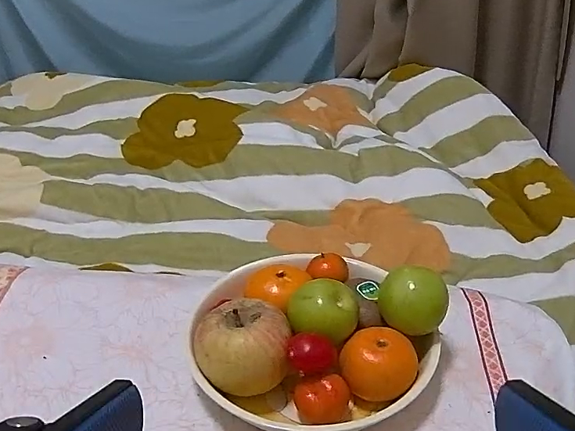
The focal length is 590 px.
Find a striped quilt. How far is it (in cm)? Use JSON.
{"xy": [181, 175], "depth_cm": 105.9}
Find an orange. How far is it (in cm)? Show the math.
Pixel: (379, 363)
Edge pixels: (346, 381), (413, 346)
Size in the image = √((413 − 346)² + (381 − 346)²) = 76 px
Actual size ≈ 5.6 cm
Distance = focal length × actual size / size in the image = 590 × 5.6 / 76 = 43.5 cm
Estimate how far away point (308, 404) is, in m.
0.401
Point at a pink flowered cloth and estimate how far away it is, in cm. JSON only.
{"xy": [166, 363], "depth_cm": 46.7}
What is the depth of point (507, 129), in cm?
117.5
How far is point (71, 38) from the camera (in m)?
1.579
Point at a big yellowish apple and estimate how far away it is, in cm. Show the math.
Pixel: (242, 346)
Edge pixels: (238, 396), (243, 298)
Size in the image = √((243 − 238)² + (396 − 298)²) = 98 px
Actual size ≈ 7.2 cm
Distance = focal length × actual size / size in the image = 590 × 7.2 / 98 = 43.3 cm
